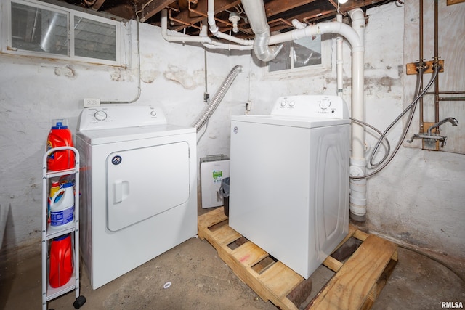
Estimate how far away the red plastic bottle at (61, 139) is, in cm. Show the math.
Edge pixels: (58, 121), (61, 170)
Actual span ≈ 29.3 cm
Span in pixels = √((61 − 58)² + (170 − 121)²) = 49 px
Focal length ≈ 210 px
Depth = focal length × actual span ÷ span in pixels = 210 × 29.3 ÷ 49 = 125.6 cm
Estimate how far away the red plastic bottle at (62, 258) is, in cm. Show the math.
Edge pixels: (61, 236), (61, 286)
Actual span ≈ 30.7 cm
Span in pixels = 286 − 236 = 50 px
Depth = focal length × actual span ÷ span in pixels = 210 × 30.7 ÷ 50 = 128.9 cm
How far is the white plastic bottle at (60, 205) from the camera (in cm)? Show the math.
Edge pixels: (64, 183), (64, 226)
Actual span ≈ 24.6 cm
Span in pixels = 226 − 183 = 43 px
Depth = focal length × actual span ÷ span in pixels = 210 × 24.6 ÷ 43 = 120.1 cm
